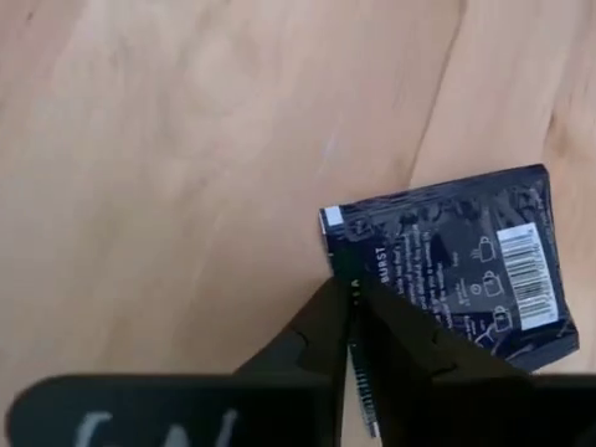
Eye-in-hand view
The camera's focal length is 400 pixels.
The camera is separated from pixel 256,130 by 85 millimetres.
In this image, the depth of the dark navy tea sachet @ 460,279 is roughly 92 millimetres.
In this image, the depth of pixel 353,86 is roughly 90 millimetres.
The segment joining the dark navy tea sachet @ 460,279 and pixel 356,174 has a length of 35 millimetres.
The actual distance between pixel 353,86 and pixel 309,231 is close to 34 millimetres.
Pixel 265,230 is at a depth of 84 millimetres.
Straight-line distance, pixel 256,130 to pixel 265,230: 21 millimetres.
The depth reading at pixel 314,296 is 91 millimetres.
